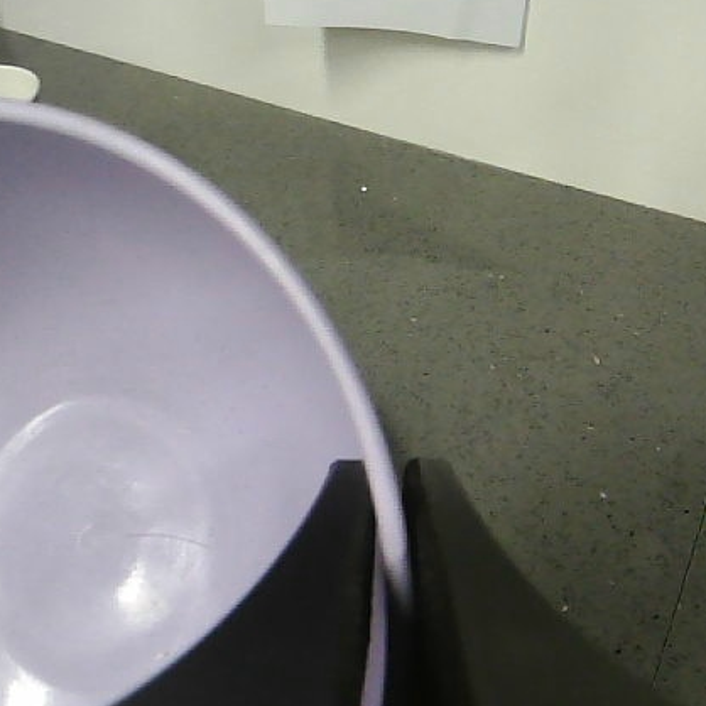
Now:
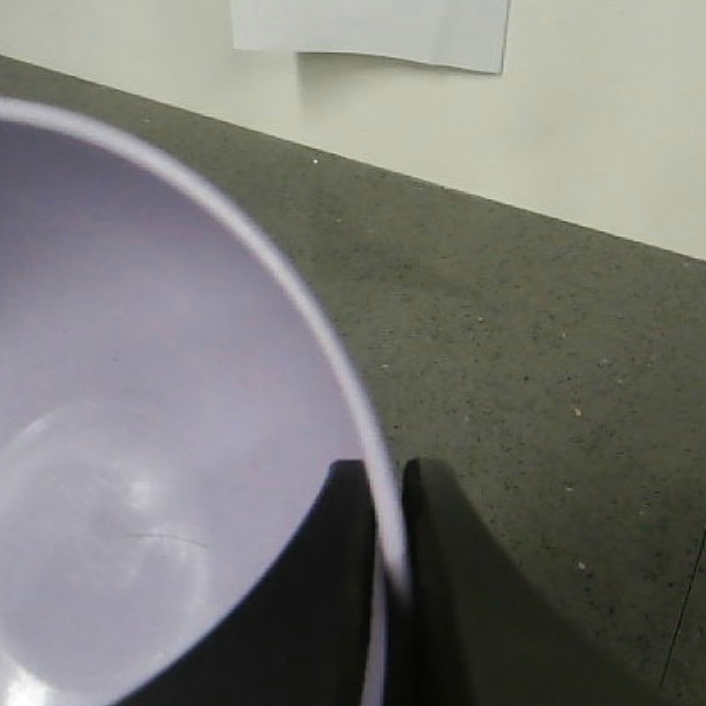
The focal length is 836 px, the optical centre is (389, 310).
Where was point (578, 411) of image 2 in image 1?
[597, 359]
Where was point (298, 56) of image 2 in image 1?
[325, 31]
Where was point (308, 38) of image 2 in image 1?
[335, 14]
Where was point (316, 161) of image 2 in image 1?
[341, 134]
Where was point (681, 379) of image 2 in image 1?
[693, 331]
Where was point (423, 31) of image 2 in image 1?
[447, 5]
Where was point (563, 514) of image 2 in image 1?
[585, 450]
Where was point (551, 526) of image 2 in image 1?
[574, 460]
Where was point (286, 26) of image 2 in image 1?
[316, 1]
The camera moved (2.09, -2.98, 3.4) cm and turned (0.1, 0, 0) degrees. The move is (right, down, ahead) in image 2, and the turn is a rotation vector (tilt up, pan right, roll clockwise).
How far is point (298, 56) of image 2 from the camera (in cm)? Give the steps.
Match in image 1: (325, 31)
Lens distortion: small
Without the rotation = (325, 31) rotated by (-0.1, 0, 0) degrees = (325, 33)
Shift in x = 325 − 298 = 27 px
Pixels from centre = 325 − 389 = -64 px
Depth = (focal length × move right − pixels from centre × move ahead) ÷ shift = (836 × 2.09 − (-64) × 3.4) ÷ 27 = (1747.24 − (-217.6)) ÷ 27 = 1964.84 ÷ 27 = 72.8 cm
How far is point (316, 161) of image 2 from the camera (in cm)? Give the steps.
Match in image 1: (341, 134)
Lens distortion: small
Without the rotation = (341, 134) rotated by (-0.1, 0, 0) degrees = (341, 136)
Shift in x = 341 − 316 = 25 px
Pixels from centre = 341 − 389 = -48 px
Depth = (focal length × move right − pixels from centre × move ahead) ÷ shift = (836 × 2.09 − (-48) × 3.4) ÷ 25 = (1747.24 − (-163.2)) ÷ 25 = 1910.44 ÷ 25 = 76.4 cm
